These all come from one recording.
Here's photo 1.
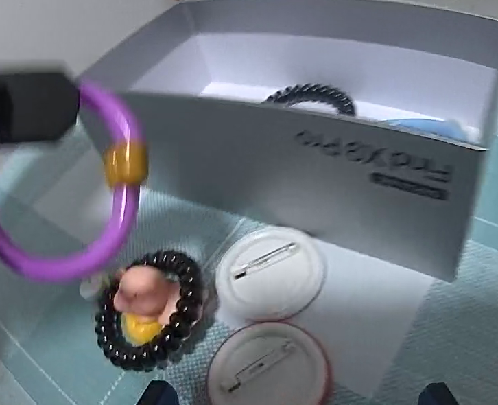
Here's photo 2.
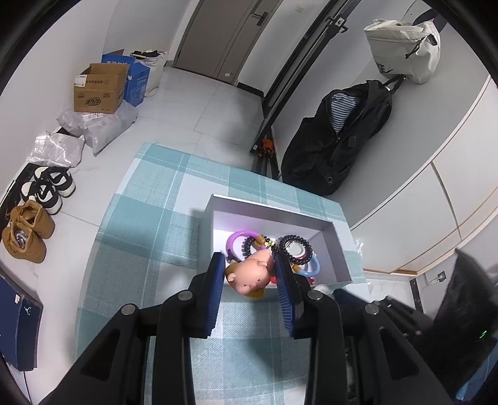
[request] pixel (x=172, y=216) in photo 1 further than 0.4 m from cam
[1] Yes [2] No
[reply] [2]
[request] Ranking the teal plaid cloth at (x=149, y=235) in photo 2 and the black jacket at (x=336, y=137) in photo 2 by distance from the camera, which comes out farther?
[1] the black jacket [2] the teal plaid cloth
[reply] [1]
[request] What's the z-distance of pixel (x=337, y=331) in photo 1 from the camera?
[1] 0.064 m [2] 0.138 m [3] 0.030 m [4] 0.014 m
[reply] [2]
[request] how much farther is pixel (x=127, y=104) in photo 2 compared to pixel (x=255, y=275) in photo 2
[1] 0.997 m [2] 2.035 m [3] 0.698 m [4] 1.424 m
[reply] [3]
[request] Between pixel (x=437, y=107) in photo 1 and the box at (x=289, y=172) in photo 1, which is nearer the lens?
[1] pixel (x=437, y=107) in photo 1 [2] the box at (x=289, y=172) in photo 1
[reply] [2]
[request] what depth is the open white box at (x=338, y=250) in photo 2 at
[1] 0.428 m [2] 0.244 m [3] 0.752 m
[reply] [2]
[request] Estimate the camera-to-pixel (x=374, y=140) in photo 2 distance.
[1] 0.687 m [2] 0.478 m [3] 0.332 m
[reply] [2]
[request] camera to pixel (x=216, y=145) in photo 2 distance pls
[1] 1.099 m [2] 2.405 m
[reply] [1]
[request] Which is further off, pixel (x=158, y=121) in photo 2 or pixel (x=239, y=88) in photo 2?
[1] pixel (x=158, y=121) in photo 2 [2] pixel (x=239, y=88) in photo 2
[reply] [2]
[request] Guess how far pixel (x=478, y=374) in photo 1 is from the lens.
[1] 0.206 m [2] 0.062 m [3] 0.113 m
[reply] [3]
